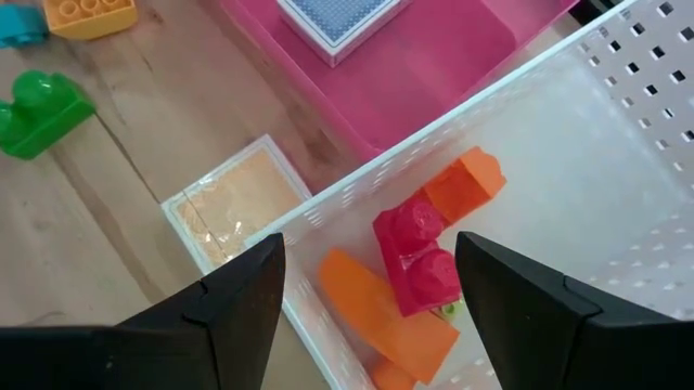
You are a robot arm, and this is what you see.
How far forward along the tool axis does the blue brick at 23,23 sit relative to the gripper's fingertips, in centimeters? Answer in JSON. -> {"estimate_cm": 18.6}
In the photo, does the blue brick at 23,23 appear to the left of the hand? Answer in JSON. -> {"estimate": true}
